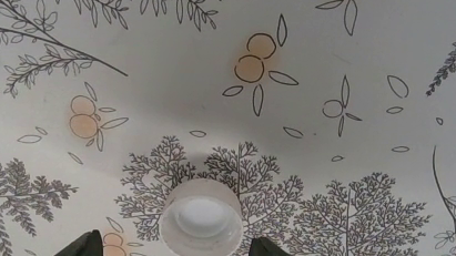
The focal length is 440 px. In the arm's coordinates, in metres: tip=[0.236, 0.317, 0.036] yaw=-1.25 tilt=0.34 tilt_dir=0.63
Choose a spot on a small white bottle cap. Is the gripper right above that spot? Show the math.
Small white bottle cap: pixel (201, 221)
Where the gripper would land: (179, 217)
Error right in the image ≈ 0.009 m
Error up in the image ≈ -0.003 m
Image right, in the arm's axes = (cos(yaw), sin(yaw)) = (cos(-1.25), sin(-1.25)) = (0.315, -0.949)
Image up, in the arm's axes = (-sin(yaw), cos(yaw)) = (0.949, 0.315)
Move = error right × image right + error up × image up = 0.009 × (0.315, -0.949) + (-0.003) × (0.949, 0.315) = (0.000, -0.009) m
New position = tip + move = (0.236, 0.317) + (0.000, -0.009) = (0.236, 0.308) m
Distance to move = √(0.000² + (-0.009)²) = 0.009 m
Lined up (within 0.02 m)? 0.009 < 0.02, so yes
